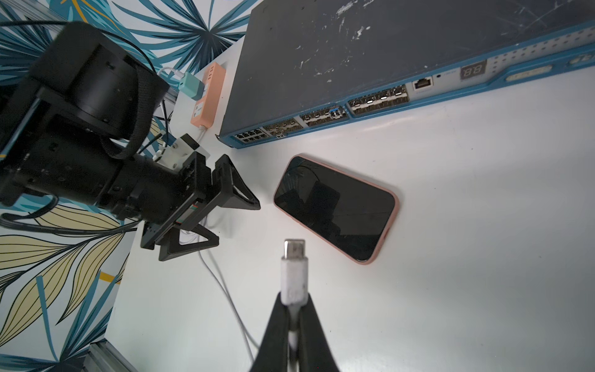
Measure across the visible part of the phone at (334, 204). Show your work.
Physical size ≈ 7.4 cm
Endpoints: (320, 236), (349, 175)
Apparent size = √((349 − 320)² + (236 − 175)²) = 68 px
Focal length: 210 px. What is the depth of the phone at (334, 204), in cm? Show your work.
Depth = focal length × physical size / apparent size = 210 × 7.4 / 68 = 22.9 cm
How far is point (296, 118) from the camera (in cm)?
28.3
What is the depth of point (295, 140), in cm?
31.7
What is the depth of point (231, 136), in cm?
36.3
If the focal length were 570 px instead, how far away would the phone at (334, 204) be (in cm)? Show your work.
Depth = focal length × physical size / apparent size = 570 × 7.4 / 68 = 62.0 cm
